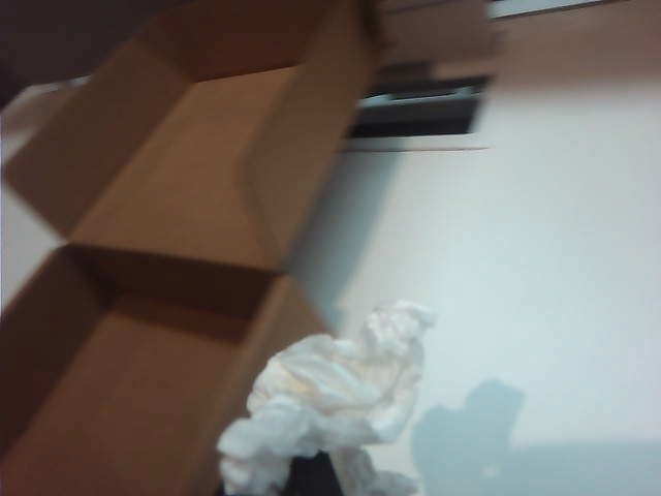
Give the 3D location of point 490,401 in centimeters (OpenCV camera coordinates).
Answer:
(6.7, 6.8, 20.6)

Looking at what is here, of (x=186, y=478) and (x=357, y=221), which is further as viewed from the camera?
(x=357, y=221)

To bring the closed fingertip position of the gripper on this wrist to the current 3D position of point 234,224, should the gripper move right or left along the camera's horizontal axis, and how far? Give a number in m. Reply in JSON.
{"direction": "left", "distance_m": 0.047}

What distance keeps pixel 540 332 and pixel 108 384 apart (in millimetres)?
263

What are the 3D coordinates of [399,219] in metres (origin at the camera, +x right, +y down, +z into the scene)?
(0.040, -0.017, 0.296)

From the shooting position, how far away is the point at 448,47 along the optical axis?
0.377 metres

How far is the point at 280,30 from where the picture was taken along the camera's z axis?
0.343 meters

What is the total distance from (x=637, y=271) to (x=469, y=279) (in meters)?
0.075

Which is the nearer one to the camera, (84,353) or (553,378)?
(553,378)

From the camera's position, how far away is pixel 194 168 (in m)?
0.316

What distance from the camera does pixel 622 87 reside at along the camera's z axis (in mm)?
287

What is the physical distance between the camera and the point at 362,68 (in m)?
0.287

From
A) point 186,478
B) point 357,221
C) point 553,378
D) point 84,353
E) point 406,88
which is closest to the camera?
point 186,478

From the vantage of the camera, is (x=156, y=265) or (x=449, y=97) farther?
(x=449, y=97)

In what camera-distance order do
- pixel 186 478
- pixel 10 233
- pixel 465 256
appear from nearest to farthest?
pixel 186 478, pixel 465 256, pixel 10 233

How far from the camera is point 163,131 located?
0.376 m

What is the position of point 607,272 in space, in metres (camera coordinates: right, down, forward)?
(0.127, 0.012, 0.220)

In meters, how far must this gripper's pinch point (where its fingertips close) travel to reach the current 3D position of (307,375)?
0.013

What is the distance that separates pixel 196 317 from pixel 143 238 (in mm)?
64

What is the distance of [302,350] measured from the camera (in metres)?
0.111

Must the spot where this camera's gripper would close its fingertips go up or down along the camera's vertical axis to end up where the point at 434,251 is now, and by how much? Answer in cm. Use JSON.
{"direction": "up", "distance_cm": 3.4}

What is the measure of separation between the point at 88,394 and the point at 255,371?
0.172m

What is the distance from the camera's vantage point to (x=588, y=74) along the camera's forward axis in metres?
0.306

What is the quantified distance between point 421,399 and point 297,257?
0.132 meters

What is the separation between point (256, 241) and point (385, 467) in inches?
4.86

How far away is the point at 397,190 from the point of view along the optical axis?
0.313 m

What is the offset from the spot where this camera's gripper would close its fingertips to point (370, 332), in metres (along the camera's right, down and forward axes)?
(0.017, -0.016, 0.017)
